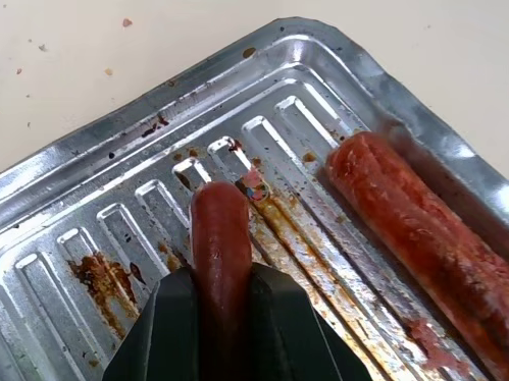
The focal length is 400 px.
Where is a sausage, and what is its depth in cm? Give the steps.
Location: (477, 290)
Edge pixels: (424, 289), (481, 241)
Size in pixels = √((481 − 424)² + (289 − 241)²) = 75 px
Physical size ≈ 1.8 cm
Distance = focal length × physical size / size in pixels = 400 × 1.8 / 75 = 9.6 cm
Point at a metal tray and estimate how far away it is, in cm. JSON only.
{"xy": [27, 341], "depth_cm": 10.6}
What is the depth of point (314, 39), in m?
0.129
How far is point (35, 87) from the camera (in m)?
0.136
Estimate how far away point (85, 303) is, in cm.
11.1
